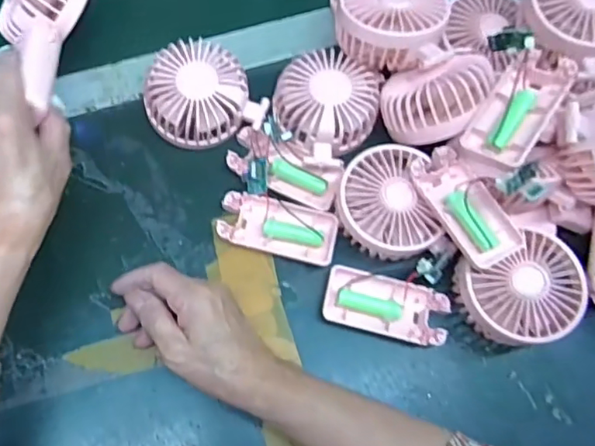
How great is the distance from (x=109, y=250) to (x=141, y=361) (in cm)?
9.6

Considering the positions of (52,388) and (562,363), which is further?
(562,363)

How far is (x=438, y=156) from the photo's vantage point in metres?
0.453

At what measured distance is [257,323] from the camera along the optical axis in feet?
1.446

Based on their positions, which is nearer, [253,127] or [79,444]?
[79,444]

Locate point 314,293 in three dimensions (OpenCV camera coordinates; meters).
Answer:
(0.010, 0.057, 0.446)

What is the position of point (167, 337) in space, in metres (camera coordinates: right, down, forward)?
(-0.091, 0.079, 0.374)

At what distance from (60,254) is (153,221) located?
0.263ft

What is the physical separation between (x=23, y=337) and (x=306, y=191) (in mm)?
256

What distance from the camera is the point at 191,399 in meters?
0.408

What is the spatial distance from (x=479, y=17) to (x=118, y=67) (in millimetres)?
319

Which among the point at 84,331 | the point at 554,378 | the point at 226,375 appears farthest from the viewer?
the point at 554,378

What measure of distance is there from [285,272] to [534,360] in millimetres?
204

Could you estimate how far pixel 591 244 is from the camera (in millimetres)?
475

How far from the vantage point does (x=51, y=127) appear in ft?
1.206

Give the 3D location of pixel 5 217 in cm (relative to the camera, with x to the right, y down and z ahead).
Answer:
(-18.1, -0.3, 32.3)

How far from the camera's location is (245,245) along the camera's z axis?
1.486 ft

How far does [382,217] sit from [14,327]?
0.298 metres

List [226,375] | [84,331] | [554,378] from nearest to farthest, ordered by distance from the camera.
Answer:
[226,375] → [84,331] → [554,378]

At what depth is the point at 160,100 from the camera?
1.475ft

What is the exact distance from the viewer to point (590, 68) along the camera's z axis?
1.559 feet

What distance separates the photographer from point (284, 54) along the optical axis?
525 mm

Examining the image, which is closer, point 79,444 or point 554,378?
point 79,444
